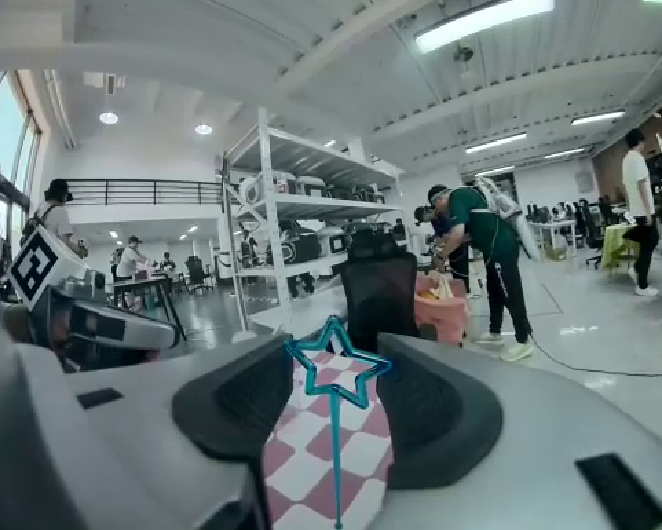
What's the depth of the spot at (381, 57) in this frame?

1.44 meters

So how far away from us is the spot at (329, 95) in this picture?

2.05 meters

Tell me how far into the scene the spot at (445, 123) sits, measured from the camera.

2.82 meters

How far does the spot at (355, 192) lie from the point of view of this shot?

2.04 meters

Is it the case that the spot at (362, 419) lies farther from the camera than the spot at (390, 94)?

no

